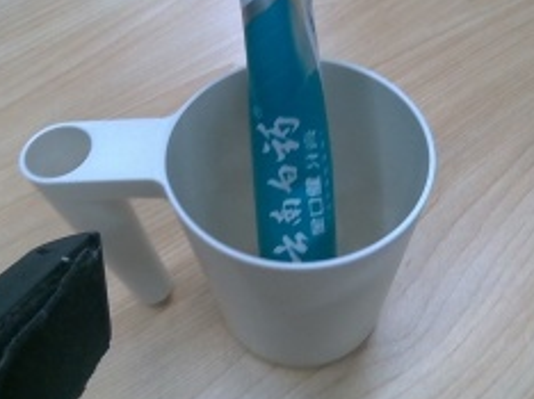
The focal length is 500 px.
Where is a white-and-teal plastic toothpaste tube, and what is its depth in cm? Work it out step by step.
Pixel: (302, 172)
Opposite edges: (249, 107), (322, 101)
Size in the image = √((322 - 249)² + (107 - 101)²) = 73 px
Real size ≈ 2.0 cm
Depth = focal length · real size / size in the image = 500 · 2.0 / 73 = 13.7 cm
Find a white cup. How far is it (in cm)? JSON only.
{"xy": [302, 308], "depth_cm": 14.5}
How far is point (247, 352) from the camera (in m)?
0.21
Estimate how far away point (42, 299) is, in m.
0.07
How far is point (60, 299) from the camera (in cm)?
7.5
